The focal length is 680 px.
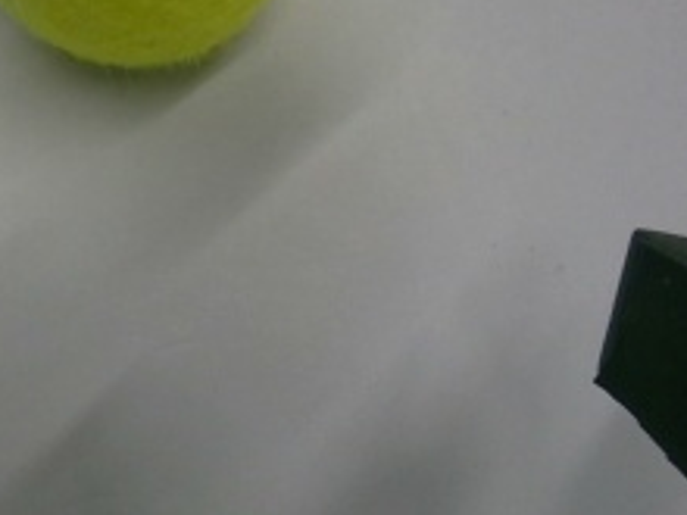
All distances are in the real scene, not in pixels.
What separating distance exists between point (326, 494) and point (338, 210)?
0.056 metres

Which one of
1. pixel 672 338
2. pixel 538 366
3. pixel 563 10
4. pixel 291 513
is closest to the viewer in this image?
pixel 672 338

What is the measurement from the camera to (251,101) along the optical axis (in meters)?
0.147

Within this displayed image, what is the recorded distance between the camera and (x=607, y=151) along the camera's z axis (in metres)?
0.158

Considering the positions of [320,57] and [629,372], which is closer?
[629,372]

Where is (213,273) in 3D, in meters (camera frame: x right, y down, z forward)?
(-0.025, 0.003, 0.127)

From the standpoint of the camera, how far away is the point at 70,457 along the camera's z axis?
0.349ft

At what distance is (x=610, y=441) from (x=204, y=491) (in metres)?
0.072

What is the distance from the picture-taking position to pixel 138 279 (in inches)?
4.85

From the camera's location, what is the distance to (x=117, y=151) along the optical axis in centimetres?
13.5

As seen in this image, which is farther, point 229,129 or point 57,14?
point 229,129

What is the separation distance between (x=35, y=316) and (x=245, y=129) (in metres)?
0.058

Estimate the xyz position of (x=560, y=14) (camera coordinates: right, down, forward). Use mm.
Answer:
(51, -58, 175)

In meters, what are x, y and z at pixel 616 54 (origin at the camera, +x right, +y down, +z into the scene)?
(0.063, -0.047, 0.172)

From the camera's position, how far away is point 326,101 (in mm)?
150

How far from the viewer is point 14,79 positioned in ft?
0.453

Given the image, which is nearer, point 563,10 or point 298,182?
point 298,182

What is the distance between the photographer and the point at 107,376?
11.4 centimetres

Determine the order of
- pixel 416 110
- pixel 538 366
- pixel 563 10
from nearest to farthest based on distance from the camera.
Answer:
pixel 538 366
pixel 416 110
pixel 563 10

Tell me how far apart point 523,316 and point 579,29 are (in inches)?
3.11

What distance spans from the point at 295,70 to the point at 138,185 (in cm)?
4.5

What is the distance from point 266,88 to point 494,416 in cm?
8.2

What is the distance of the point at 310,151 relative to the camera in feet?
0.472
